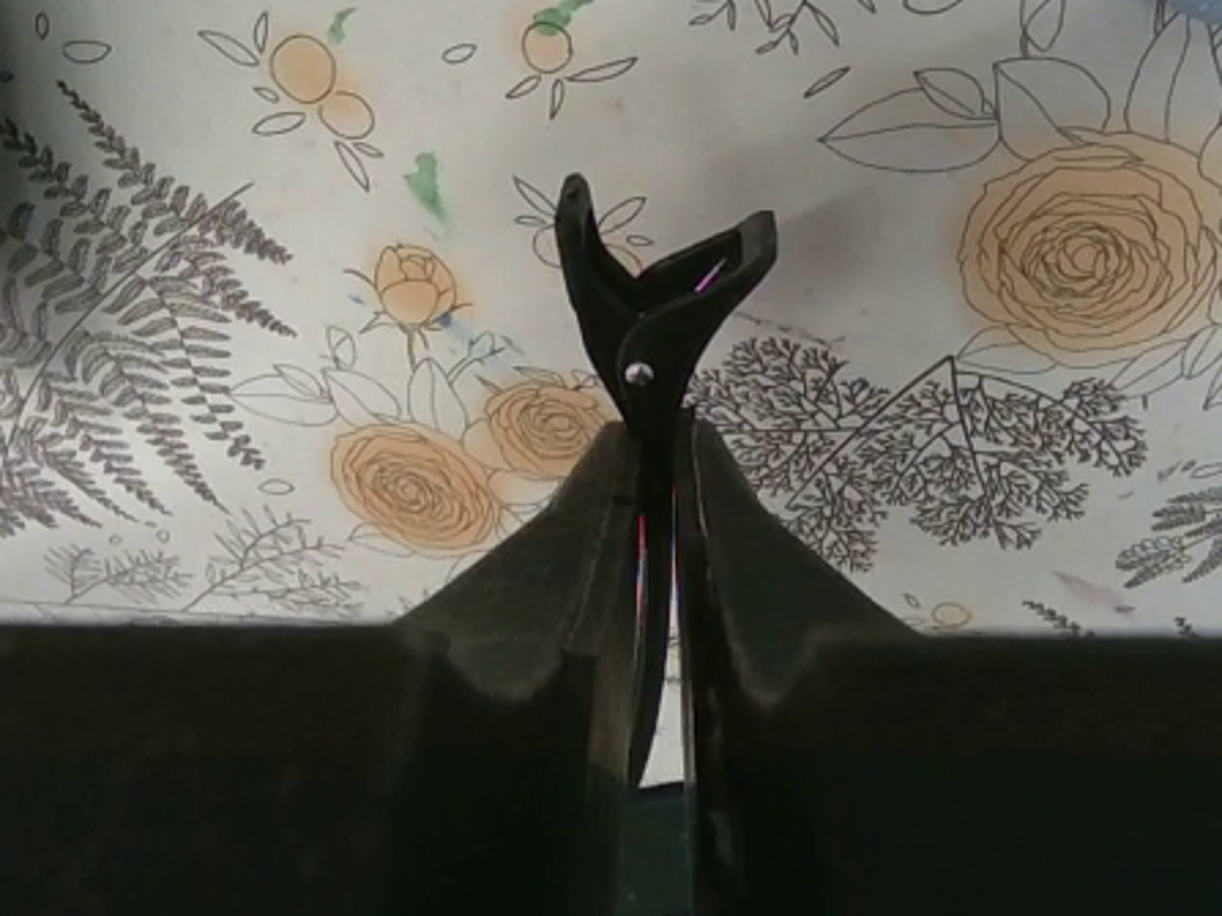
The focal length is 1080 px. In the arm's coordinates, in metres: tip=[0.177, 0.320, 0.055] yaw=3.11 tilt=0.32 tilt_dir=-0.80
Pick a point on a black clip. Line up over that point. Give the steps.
Black clip: pixel (649, 324)
Going straight down, the gripper lands at: (722, 277)
Gap right in the picture ≈ -0.001 m
Gap up in the picture ≈ 0.026 m, ignoring height (the point only appears below the landing spot because of the viewpoint)
Picture right, in the arm's axes = (cos(yaw), sin(yaw)) = (cos(3.11), sin(3.11)) = (-1.000, 0.032)
Picture up, in the arm's axes = (-sin(yaw), cos(yaw)) = (-0.032, -1.000)
Move = gap right * picture right + gap up * picture up = -0.001 * (-1.000, 0.032) + 0.026 * (-0.032, -1.000) = (0.000, -0.026) m
New position = tip + move = (0.177, 0.320) + (0.000, -0.026) = (0.177, 0.294) m
Distance to move = sqrt(0.000^2 + (-0.026)^2) = 0.026 m
Lined up before the move (within 0.02 m)? 0.026 >= 0.02, so no
